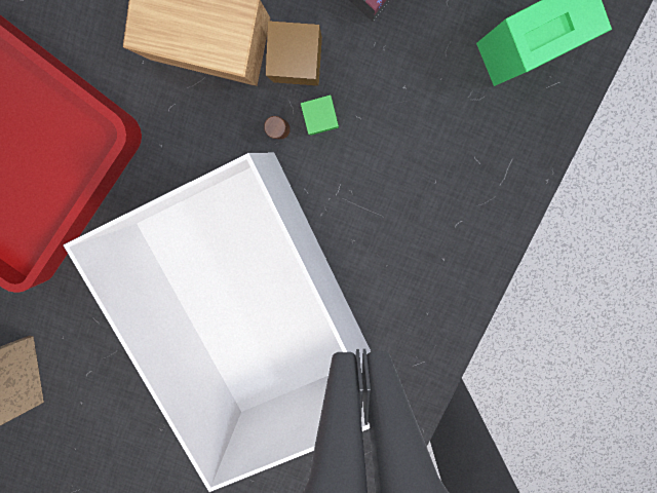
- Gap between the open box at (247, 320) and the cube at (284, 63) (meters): 0.060
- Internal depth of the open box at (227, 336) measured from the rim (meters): 0.108
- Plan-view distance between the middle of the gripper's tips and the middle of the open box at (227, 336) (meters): 0.117
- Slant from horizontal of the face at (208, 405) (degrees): 90
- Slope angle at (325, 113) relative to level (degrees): 0
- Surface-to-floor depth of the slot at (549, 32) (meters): 0.005
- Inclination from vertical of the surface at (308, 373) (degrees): 90
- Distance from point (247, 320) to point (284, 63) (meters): 0.238
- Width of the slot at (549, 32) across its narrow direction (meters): 0.013
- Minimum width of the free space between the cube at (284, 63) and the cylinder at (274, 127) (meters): 0.030
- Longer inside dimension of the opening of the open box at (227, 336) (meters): 0.215
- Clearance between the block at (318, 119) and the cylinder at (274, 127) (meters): 0.016
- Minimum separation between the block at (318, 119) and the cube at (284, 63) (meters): 0.013
